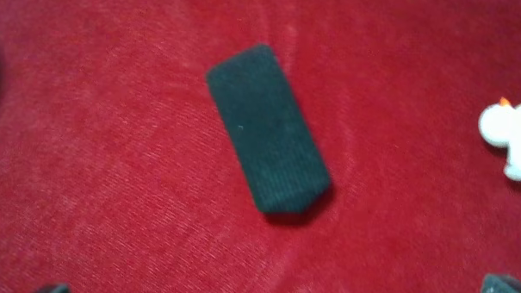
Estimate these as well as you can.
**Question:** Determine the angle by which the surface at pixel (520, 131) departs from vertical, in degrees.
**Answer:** 60 deg

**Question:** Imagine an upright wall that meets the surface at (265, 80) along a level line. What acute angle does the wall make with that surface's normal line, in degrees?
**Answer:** 2 deg

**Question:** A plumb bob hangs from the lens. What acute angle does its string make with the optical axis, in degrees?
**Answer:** 13 deg

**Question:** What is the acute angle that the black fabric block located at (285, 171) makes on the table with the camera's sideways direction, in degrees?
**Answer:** 67 deg

